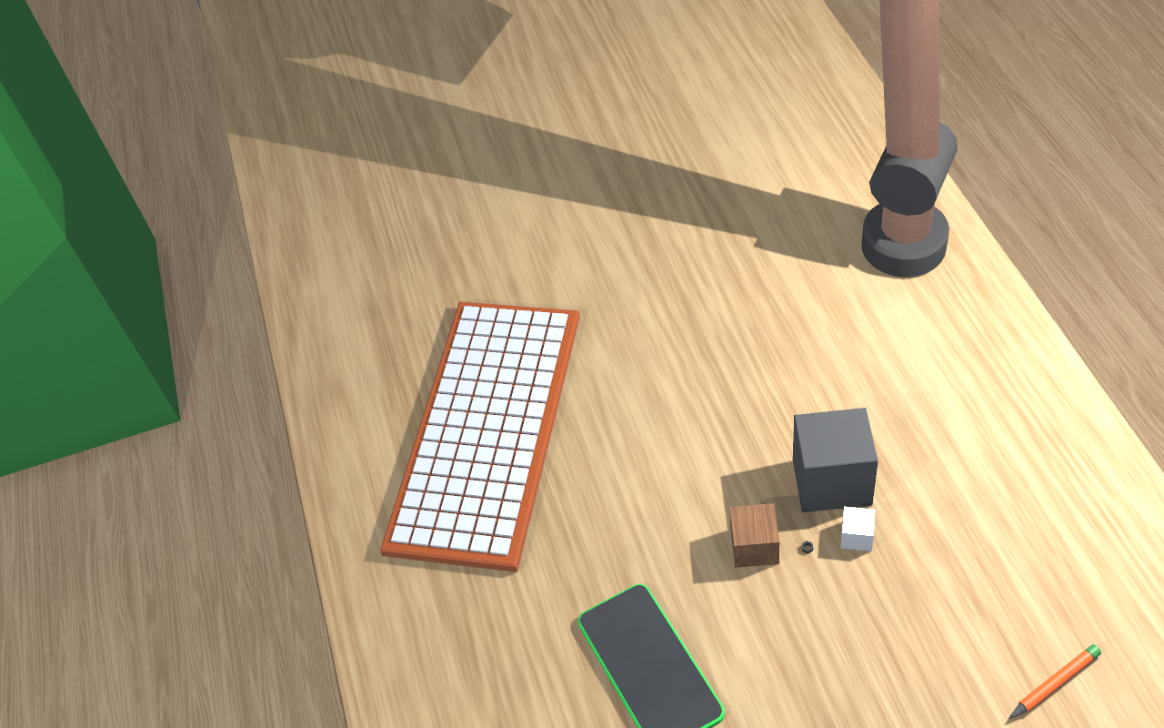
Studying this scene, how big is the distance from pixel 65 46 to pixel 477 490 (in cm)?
202.2

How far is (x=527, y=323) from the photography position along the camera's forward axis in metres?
1.333

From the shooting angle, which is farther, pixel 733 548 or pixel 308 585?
pixel 308 585

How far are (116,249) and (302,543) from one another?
21.98 inches

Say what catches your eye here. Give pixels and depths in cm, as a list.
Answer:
- block (834,460): 112.3 cm

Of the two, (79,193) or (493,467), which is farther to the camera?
(79,193)

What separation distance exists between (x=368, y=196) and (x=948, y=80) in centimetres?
134.1

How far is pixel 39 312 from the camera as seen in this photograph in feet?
6.075

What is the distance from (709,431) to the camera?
1.246 meters

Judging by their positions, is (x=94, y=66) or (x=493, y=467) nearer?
(x=493, y=467)

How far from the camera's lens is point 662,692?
1.083m

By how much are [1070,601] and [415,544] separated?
578 mm

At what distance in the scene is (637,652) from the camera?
3.633 ft

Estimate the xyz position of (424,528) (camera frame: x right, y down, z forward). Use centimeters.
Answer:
(-14.6, 15.2, 120.0)

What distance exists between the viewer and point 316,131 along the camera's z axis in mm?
1576

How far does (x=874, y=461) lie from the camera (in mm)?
1119

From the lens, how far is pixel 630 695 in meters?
1.084

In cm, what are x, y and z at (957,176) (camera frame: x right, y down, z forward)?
(65.4, -32.6, 225.4)
